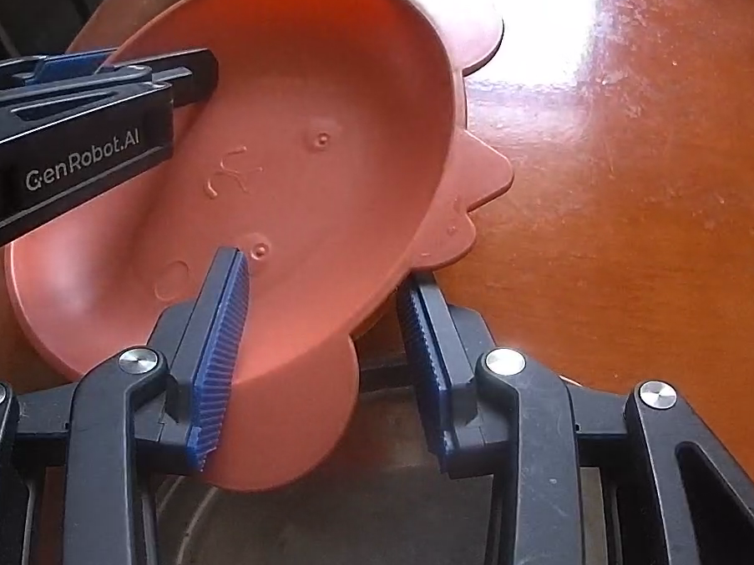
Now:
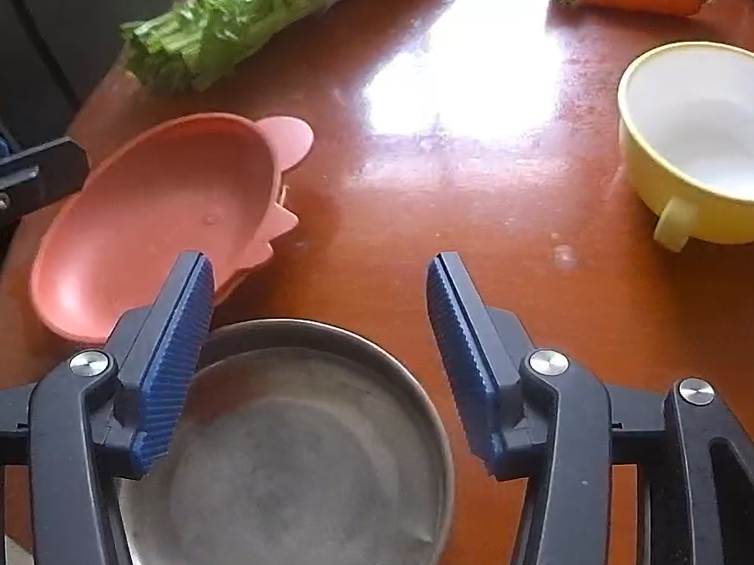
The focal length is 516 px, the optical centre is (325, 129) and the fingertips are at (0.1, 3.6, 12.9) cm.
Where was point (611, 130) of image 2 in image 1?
out of view
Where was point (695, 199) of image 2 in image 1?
out of view
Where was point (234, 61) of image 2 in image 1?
out of view
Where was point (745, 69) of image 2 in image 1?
out of view
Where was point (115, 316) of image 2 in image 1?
[155, 310]
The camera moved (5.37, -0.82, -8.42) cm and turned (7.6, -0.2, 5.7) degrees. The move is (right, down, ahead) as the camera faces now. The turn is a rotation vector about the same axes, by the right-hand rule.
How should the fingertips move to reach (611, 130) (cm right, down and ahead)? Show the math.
Match in image 1: out of view, so can't triangulate
Depth by eye ≈ 25.6 cm
Right of the camera ≈ 16.0 cm
Down from the camera ≈ 0.1 cm
From the fingertips = (right, down, depth) - fingertips = (16.0, 0.1, 25.6) - (0.1, 3.6, 12.9) = (15.9, -3.5, 12.7) cm
Between the fingers? no
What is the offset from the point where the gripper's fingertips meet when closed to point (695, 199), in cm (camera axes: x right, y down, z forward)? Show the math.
Match in image 1: out of view, so can't triangulate
Depth by eye ≈ 16.0 cm
Right of the camera ≈ 14.3 cm
Down from the camera ≈ 2.7 cm
From the fingertips = (right, down, depth) - fingertips = (14.3, 2.7, 16.0) - (0.1, 3.6, 12.9) = (14.2, -0.9, 3.1) cm
Between the fingers? no
